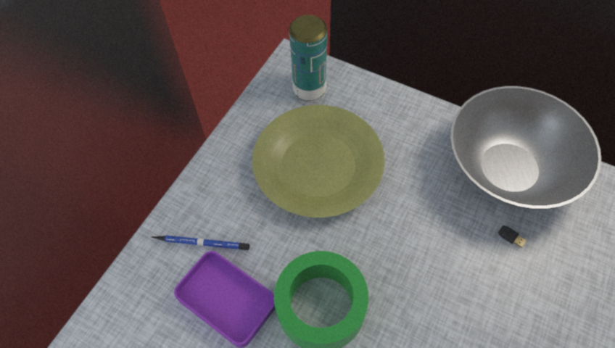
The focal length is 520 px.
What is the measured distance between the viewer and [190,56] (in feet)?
6.862

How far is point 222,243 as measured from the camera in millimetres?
689

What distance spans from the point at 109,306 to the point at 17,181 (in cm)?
35.1

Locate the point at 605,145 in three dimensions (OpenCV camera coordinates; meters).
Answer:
(0.570, -0.055, 0.989)

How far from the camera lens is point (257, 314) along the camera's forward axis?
0.646m

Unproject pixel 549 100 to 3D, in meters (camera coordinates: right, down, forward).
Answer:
(0.343, -0.104, 0.734)

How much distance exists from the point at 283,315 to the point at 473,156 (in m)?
0.363

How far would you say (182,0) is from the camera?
2.259 m

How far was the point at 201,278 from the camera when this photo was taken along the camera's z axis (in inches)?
26.44

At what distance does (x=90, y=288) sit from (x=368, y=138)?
0.809 meters

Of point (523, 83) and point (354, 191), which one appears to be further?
point (523, 83)

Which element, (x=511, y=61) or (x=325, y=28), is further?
(x=511, y=61)

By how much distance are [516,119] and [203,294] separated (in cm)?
51.0

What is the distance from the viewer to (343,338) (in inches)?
23.06

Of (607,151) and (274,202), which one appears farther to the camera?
(607,151)

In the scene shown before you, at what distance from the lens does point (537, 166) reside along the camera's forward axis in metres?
0.744

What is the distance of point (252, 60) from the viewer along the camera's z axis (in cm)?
207.5

